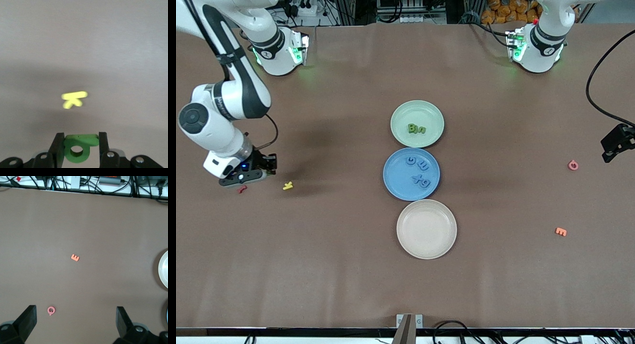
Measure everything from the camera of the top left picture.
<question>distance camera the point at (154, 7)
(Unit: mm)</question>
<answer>roughly 222 millimeters</answer>
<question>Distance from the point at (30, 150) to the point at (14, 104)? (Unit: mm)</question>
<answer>roughly 75 millimeters</answer>
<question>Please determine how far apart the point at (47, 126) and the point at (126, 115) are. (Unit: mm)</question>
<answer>roughly 118 millimeters</answer>
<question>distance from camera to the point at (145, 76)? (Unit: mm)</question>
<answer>roughly 235 millimeters</answer>
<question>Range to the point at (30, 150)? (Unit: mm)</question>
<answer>roughly 261 millimeters</answer>
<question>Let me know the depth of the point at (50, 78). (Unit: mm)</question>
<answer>roughly 245 millimeters</answer>
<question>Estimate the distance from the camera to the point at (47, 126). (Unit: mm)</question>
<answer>roughly 254 millimeters</answer>
